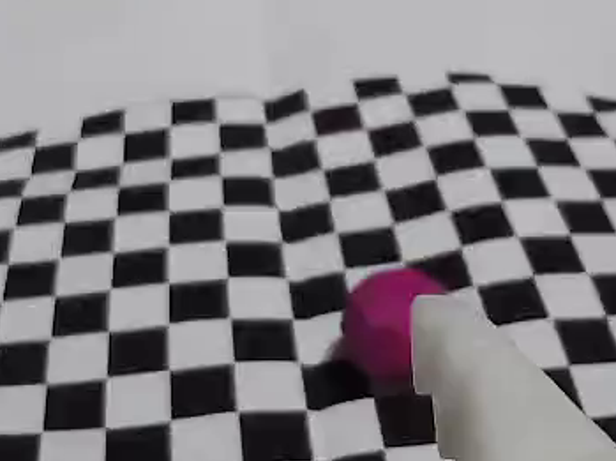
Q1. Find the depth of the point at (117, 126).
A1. ~41.1 cm

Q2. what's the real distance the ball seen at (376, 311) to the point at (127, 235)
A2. ~11.7 cm

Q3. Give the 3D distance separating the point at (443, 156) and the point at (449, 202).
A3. ~2.8 cm

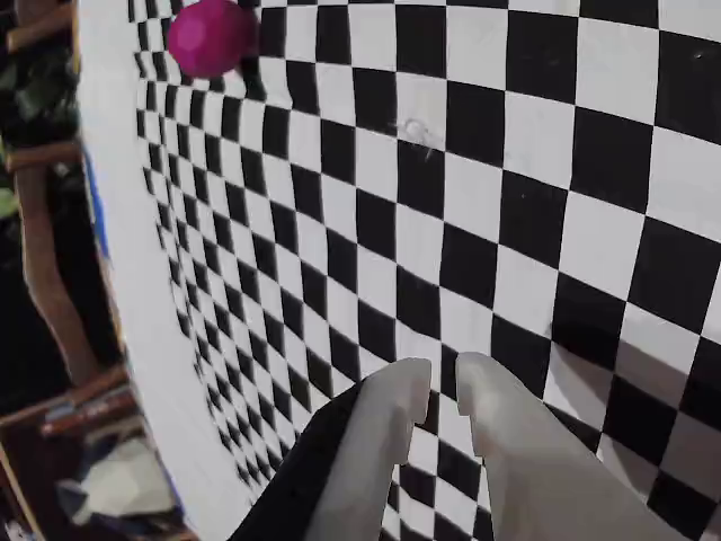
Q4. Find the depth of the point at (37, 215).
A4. ~72.1 cm

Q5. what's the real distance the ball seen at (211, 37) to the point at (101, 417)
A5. ~135.5 cm

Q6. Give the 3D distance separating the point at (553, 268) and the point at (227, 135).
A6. ~17.4 cm

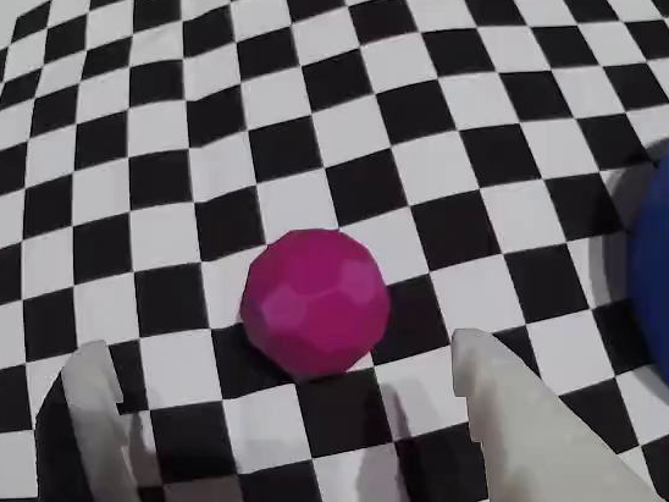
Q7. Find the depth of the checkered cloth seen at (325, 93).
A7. ~20.4 cm

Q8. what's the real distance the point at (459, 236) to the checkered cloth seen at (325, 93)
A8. ~6.4 cm

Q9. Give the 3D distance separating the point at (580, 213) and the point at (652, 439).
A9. ~6.8 cm

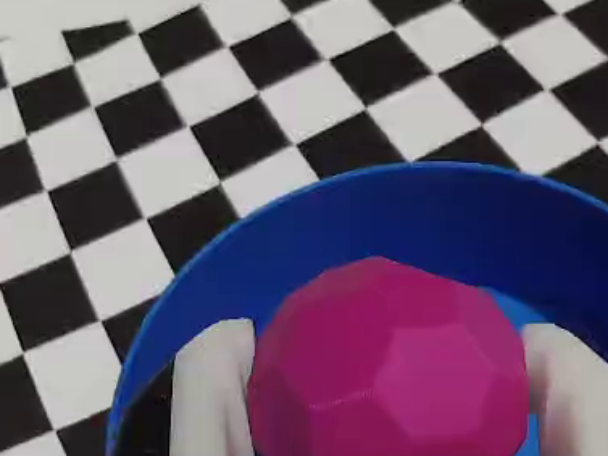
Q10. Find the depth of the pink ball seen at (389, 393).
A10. ~9.9 cm

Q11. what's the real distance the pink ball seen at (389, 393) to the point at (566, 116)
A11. ~12.8 cm

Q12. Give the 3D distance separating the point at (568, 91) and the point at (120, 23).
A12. ~12.7 cm

